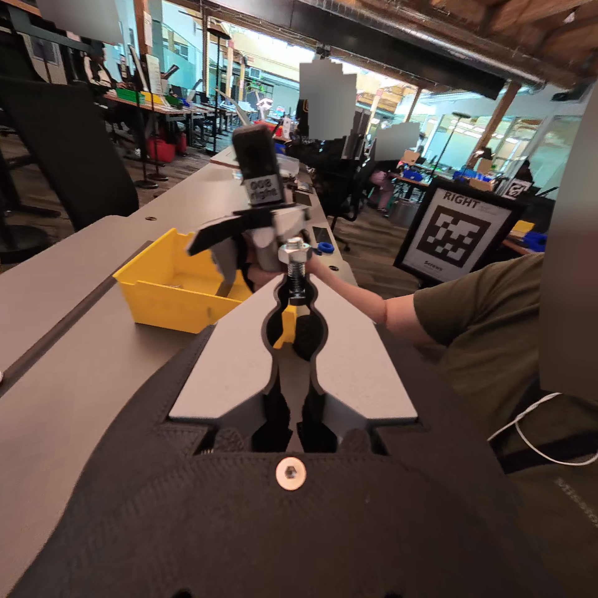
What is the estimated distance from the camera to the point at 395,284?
2440 millimetres

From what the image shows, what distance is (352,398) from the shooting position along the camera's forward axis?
0.068 m

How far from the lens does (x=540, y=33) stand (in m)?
4.201

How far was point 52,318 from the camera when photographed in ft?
1.355

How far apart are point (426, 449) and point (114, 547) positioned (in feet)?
0.204

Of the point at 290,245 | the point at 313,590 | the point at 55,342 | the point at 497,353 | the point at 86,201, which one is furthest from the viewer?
the point at 86,201

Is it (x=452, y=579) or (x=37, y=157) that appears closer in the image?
(x=452, y=579)

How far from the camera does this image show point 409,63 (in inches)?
194.39

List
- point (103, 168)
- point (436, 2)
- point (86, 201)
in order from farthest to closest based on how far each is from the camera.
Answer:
point (436, 2)
point (103, 168)
point (86, 201)

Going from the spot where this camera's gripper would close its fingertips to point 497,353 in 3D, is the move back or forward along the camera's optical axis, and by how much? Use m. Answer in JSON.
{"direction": "forward", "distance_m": 0.180}

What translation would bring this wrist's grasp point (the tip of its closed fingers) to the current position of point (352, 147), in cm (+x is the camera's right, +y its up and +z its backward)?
(38.2, 106.1, -162.8)

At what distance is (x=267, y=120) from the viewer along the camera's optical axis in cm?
430.5

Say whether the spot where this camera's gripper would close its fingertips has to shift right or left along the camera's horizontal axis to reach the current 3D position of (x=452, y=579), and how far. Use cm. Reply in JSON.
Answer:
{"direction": "right", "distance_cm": 2.4}

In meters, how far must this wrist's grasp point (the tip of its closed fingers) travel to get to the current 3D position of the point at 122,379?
0.349

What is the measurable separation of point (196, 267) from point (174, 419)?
569 millimetres

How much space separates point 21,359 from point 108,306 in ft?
0.453

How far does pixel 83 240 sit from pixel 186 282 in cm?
28.8

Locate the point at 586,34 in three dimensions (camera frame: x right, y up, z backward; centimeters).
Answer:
(431.8, 396.8, -376.7)

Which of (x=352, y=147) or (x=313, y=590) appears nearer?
(x=313, y=590)

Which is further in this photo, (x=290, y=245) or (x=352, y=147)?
(x=352, y=147)

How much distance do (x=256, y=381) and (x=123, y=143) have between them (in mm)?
5552

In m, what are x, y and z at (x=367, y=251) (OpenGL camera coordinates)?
(0.812, 0.561, -2.980)

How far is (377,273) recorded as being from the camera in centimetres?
254.2

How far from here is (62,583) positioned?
38mm

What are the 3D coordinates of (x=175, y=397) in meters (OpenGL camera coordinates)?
(-0.034, -0.027, -0.069)

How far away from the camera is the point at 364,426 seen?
6.3 cm

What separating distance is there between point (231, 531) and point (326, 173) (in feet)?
7.632
